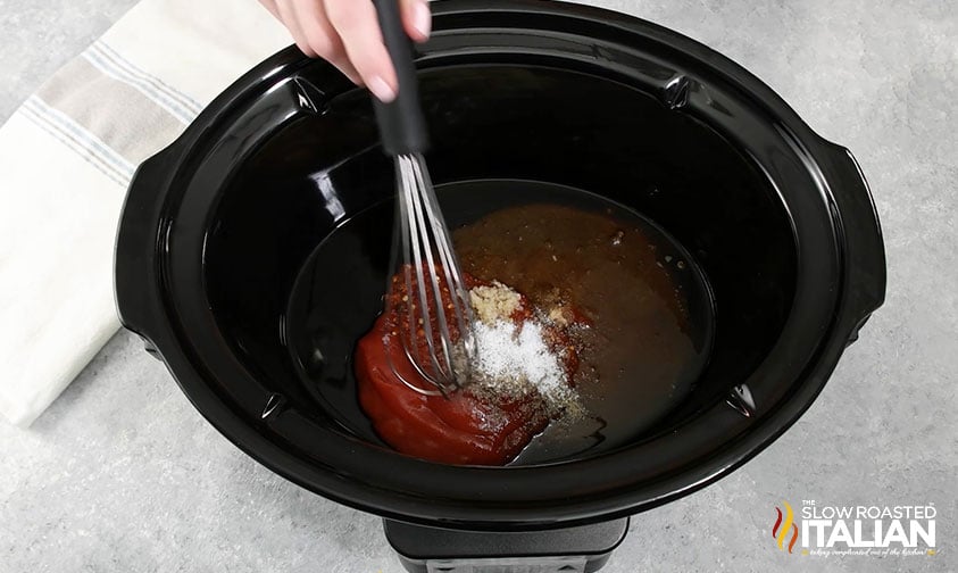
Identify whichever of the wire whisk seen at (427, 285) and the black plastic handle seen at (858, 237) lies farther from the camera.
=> wire whisk
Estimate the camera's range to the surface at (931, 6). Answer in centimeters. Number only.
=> 99.1
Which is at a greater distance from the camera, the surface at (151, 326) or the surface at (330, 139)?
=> surface at (330, 139)
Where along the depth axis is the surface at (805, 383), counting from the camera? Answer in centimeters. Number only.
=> 65.3
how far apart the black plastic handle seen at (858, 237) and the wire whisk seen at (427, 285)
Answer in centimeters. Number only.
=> 23.7
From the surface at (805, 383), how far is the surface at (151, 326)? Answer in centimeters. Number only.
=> 30.1
